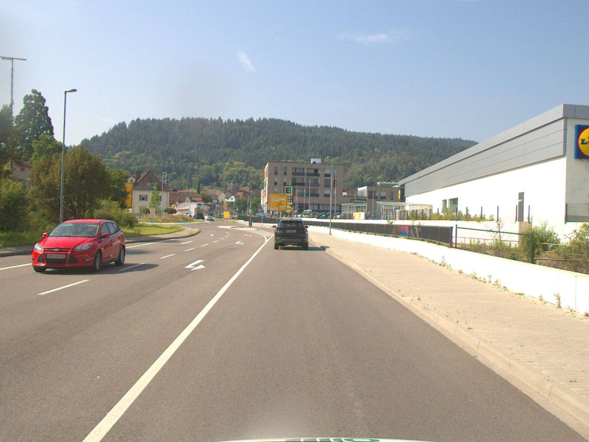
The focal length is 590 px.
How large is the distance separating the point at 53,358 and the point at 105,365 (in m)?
0.72

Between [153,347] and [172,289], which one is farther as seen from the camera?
[172,289]

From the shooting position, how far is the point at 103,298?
38.3 ft

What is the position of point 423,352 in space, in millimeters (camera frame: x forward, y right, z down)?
(7290, 1586, 1538)

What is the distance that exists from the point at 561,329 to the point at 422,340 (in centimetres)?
229

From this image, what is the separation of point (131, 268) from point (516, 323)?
13.6 meters

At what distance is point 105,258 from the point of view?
18.0 meters

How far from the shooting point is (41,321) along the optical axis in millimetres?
9197

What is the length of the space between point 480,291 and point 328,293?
337 cm

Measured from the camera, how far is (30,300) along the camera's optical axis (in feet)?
37.6

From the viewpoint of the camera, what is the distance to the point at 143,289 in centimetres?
1339

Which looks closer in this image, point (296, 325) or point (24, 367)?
point (24, 367)

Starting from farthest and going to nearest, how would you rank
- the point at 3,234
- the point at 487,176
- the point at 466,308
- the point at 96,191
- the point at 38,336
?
the point at 487,176 > the point at 96,191 > the point at 3,234 > the point at 466,308 > the point at 38,336

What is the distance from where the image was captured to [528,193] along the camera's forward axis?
42.2 metres

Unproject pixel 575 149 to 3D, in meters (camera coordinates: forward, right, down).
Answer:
(35.86, 17.07, -4.12)

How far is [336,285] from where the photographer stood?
585 inches

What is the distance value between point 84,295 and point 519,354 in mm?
8819

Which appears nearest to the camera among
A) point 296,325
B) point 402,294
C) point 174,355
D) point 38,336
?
point 174,355

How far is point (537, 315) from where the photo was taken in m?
9.64

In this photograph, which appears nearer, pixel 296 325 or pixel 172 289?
pixel 296 325

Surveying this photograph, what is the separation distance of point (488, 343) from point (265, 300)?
211 inches

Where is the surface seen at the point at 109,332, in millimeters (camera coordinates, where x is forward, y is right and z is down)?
(8240, -2553, 1466)

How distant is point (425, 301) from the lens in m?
11.1
